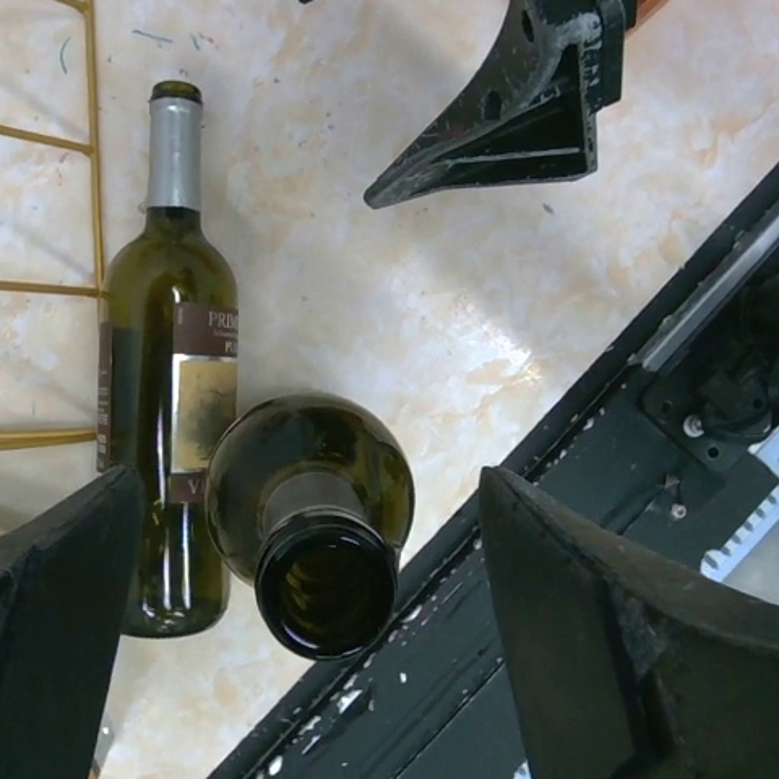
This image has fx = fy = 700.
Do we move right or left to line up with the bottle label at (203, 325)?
The answer is left.
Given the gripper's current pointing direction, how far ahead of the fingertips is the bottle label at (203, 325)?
About 7 inches, forward only.
